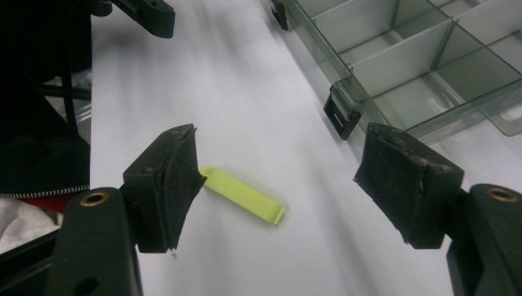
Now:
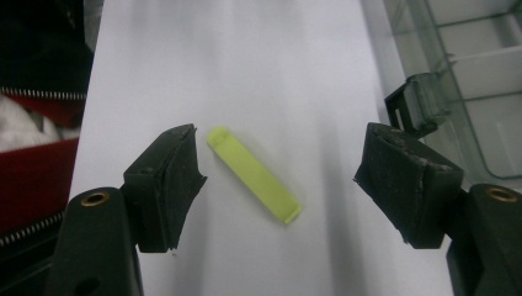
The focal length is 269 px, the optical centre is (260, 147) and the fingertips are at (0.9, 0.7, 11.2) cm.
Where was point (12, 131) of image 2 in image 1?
[32, 229]
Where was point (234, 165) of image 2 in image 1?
[223, 191]
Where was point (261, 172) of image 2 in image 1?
[245, 189]
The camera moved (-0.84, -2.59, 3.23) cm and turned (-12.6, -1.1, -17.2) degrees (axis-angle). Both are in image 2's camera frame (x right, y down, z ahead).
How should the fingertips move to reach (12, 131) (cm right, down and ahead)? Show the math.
Match in image 1: (32, 229)
Lens distortion: small
Without the rotation = (32, 229) rotated by (12.6, 1.1, 17.2) degrees = (39, 100)
Shift in y = 100 - 131 = -31 px
Pixels from centre = 100 - 147 = -47 px
Depth = (focal length · move down - pixels from centre · move ahead) / shift = (269 · (-2.59) - (-47) · 3.23) / (-31) = (-696.71 - (-151.81)) / (-31) = -544.9 / (-31) = 17.6 cm
Right of the camera ≈ -16.4 cm
Down from the camera ≈ -1.1 cm
From the fingertips = (right, down, depth) - fingertips = (-16.4, -1.1, 17.6) - (0.9, 0.7, 11.2) = (-17.3, -1.8, 6.4) cm
If I closed now, would that point be between the fingertips? no
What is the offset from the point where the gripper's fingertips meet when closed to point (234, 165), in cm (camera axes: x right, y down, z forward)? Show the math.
Match in image 1: (223, 191)
Lens distortion: small
Without the rotation = (223, 191) rotated by (12.6, 1.1, 17.2) degrees = (226, 120)
Shift in y = 120 - 165 = -45 px
Pixels from centre = 120 - 147 = -27 px
Depth = (focal length · move down - pixels from centre · move ahead) / shift = (269 · (-2.59) - (-27) · 3.23) / (-45) = (-696.71 - (-87.21)) / (-45) = -609.5 / (-45) = 13.5 cm
Right of the camera = (x - centre x) · depth / focal length = (234 - 260) · 13.5 / 269 = -1.3 cm
Down from the camera = (y - centre y) · depth / focal length = (165 - 147) · 13.5 / 269 = 0.9 cm
From the fingertips = (right, down, depth) - fingertips = (-1.3, 0.9, 13.5) - (0.9, 0.7, 11.2) = (-2.2, 0.2, 2.3) cm
If I closed now, would that point be between the fingertips? no
